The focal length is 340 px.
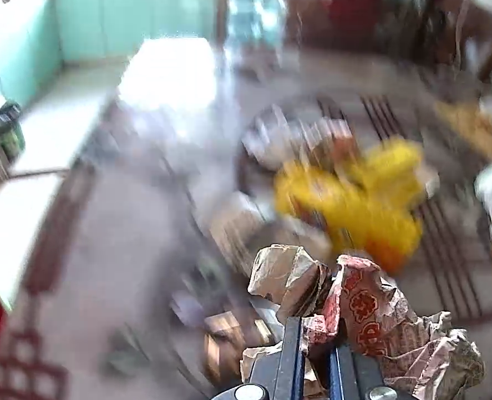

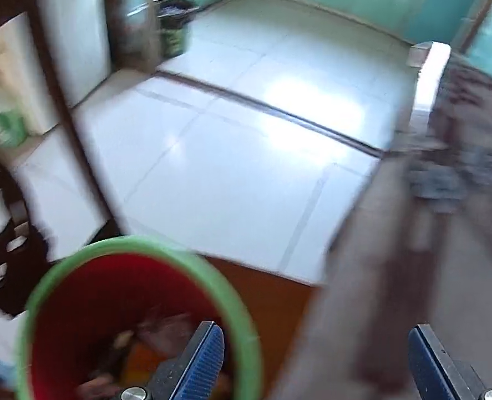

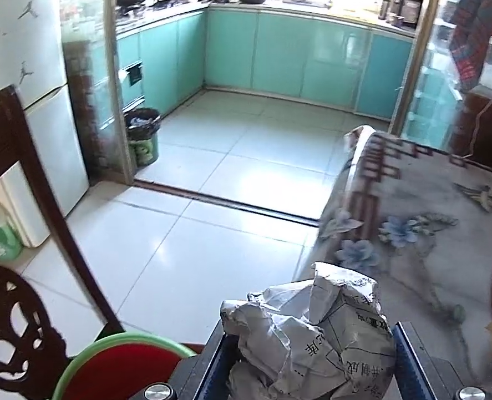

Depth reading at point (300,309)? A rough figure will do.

Approximately 109 millimeters.

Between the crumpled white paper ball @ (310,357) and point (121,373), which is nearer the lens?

The crumpled white paper ball @ (310,357).

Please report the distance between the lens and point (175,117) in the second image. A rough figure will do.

Approximately 1446 millimeters.

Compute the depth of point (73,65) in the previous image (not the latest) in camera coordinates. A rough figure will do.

Approximately 1323 millimeters.

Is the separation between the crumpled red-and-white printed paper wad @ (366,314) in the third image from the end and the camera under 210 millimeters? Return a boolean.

True

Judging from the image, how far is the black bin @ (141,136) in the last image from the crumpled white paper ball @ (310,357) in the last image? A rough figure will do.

Approximately 1889 millimeters.

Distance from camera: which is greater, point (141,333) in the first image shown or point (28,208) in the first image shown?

Point (28,208) in the first image shown.

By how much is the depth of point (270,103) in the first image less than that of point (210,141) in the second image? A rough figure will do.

837 millimeters.

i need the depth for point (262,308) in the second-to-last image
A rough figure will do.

Approximately 551 millimeters.

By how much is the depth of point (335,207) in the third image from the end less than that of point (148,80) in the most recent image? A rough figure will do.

1823 millimeters.

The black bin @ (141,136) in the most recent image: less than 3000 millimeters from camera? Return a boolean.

True

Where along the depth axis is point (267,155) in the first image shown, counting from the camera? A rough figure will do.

Approximately 398 millimeters.

